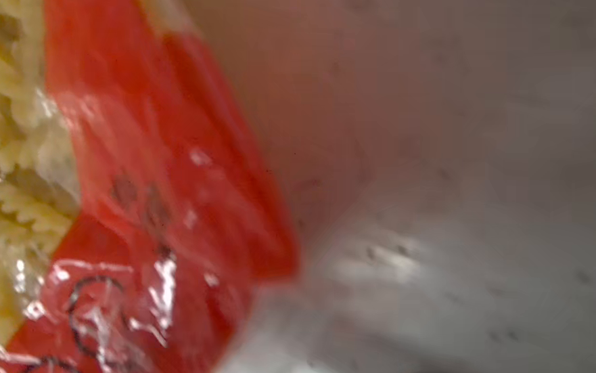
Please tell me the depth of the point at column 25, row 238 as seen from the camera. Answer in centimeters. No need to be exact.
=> 9 centimeters from the camera.
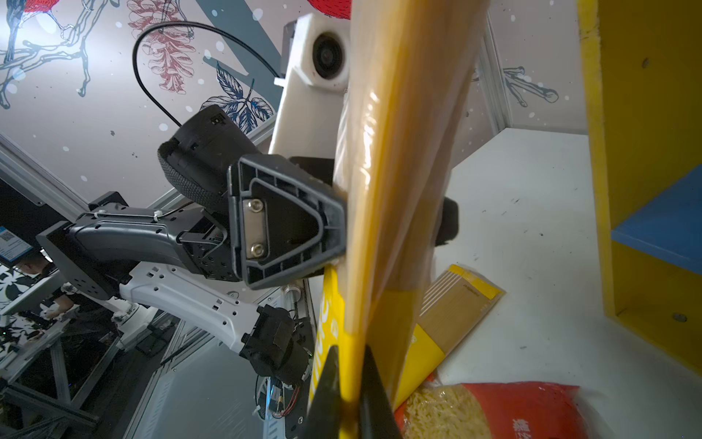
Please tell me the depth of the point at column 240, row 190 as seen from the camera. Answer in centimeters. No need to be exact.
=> 13 centimeters from the camera.
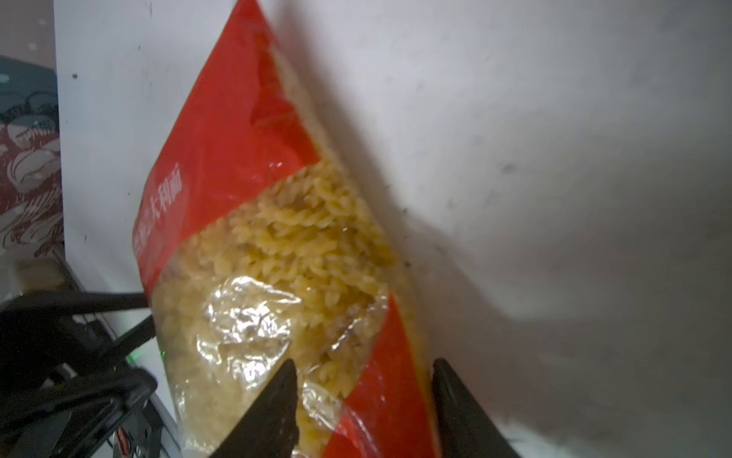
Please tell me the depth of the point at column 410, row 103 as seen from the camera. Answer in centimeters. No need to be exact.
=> 10 centimeters from the camera.
